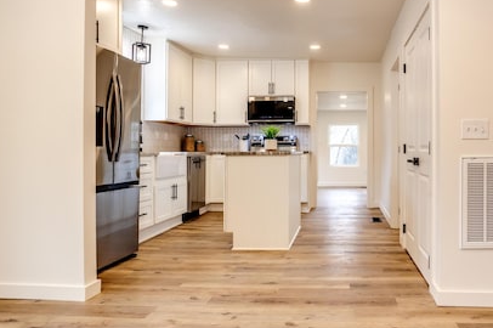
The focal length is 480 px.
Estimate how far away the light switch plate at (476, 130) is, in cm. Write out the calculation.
Endpoints: (461, 129), (488, 129)
Actual size ≈ 17.4 cm
Apparent size = 488 - 461 = 27 px
Distance from the camera = focal length · actual size / apparent size = 480 · 17.4 / 27 = 309.3 cm
